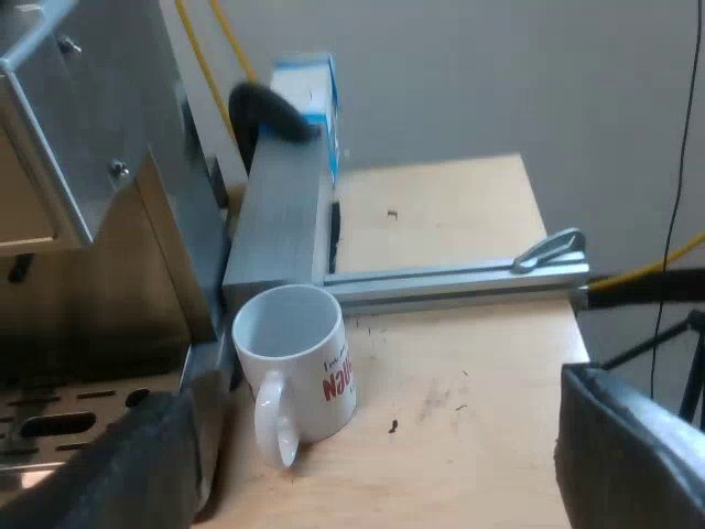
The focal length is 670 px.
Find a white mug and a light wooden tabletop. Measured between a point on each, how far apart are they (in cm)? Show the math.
White mug: pixel (295, 358), depth ~ 46.0 cm
Light wooden tabletop: pixel (463, 375), depth ~ 55.5 cm
Gap in the image plane ~ 13.1 cm
Depth gap = 55.5 - 46.0 = 9.5 cm
Straight-line distance = sqrt(gap in the image plane**2 + depth gap**2) = sqrt(13.1**2 + 9.5**2) = 16.2 cm
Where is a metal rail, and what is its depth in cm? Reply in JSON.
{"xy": [463, 281], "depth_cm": 60.3}
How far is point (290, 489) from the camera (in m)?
0.489
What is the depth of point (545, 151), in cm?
125.0
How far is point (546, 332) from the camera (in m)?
0.582
